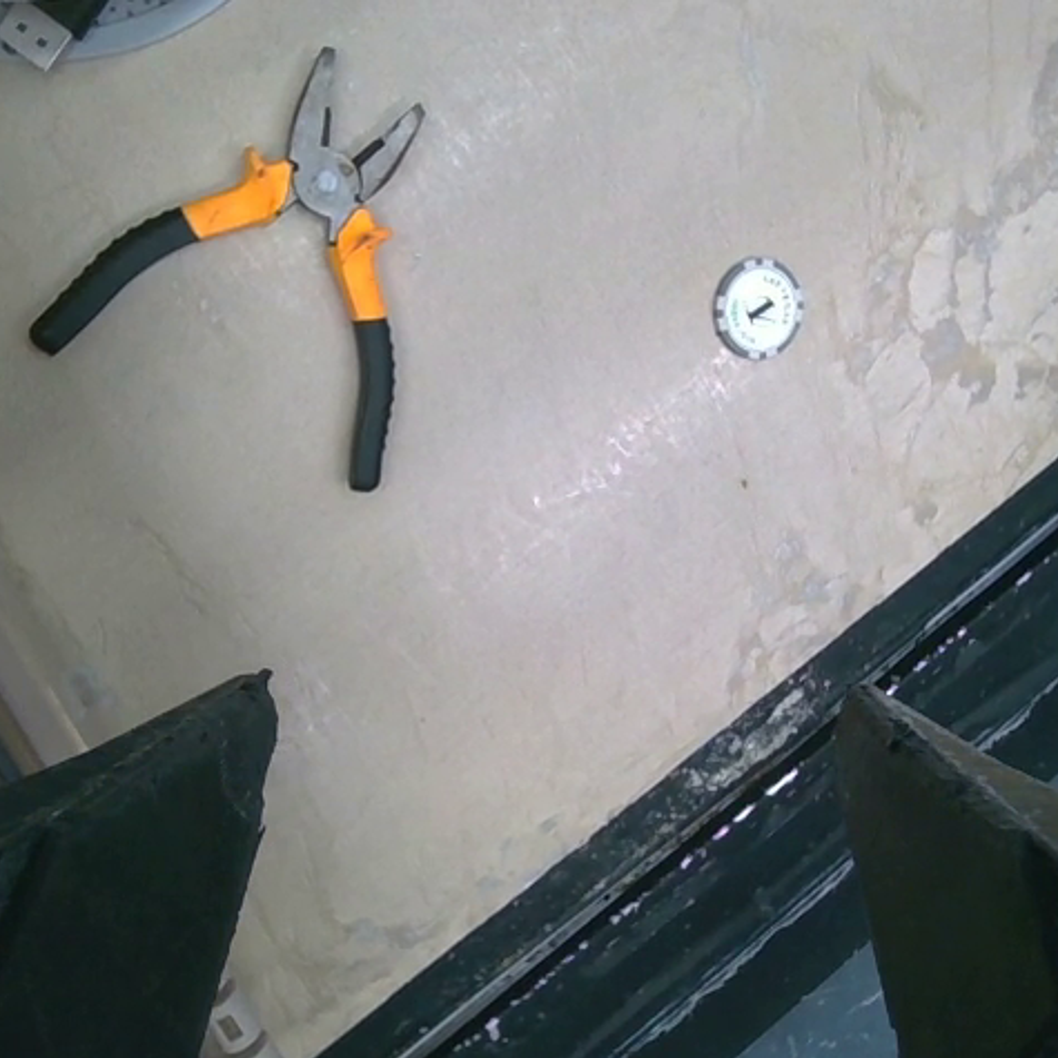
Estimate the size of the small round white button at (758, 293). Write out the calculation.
True size: about 4.1 cm
Opposite edges: (758, 257), (758, 359)
Apparent size = 359 - 257 = 102 px
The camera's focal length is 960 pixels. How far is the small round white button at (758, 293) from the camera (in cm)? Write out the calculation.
Distance from the camera = focal length * true size / apparent size = 960 * 4.1 / 102 = 38.6 cm
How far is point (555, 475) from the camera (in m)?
0.38
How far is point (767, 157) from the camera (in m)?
0.38
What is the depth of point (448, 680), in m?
0.38
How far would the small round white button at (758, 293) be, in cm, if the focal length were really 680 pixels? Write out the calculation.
Distance from the camera = focal length * true size / apparent size = 680 * 4.1 / 102 = 27.3 cm
